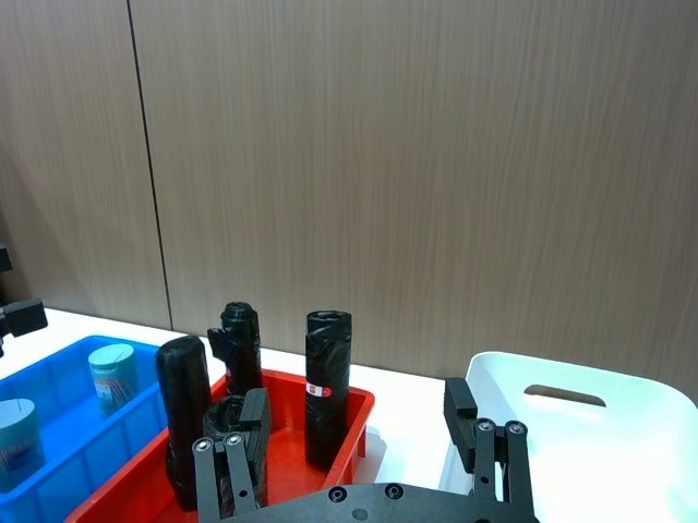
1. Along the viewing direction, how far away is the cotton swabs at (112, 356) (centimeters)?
50.0 cm
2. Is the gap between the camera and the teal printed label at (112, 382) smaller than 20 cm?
No
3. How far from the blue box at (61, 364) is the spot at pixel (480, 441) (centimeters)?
56.5 cm
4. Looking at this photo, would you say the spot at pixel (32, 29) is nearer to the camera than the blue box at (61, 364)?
No
